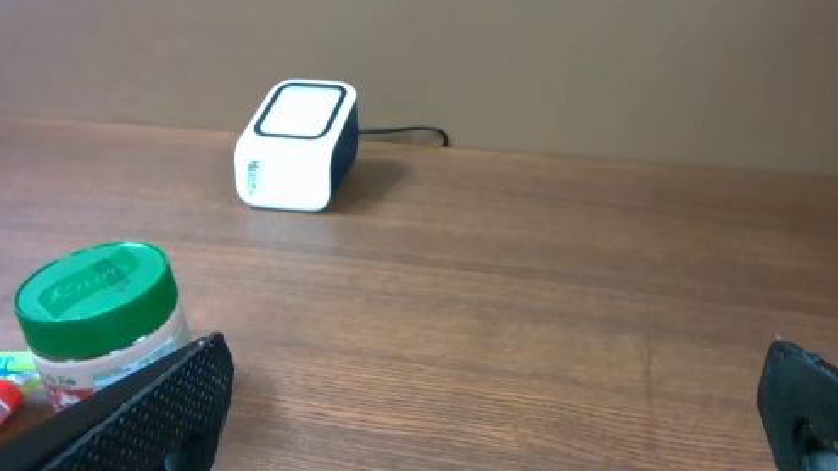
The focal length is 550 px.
Looking at the image, does the jar at 99,310 sit to the right of the end effector? No.
depth from camera for the jar at 99,310
Measure in mm. Answer in a sentence. The photo places the jar at 99,310 at a depth of 251 millimetres.
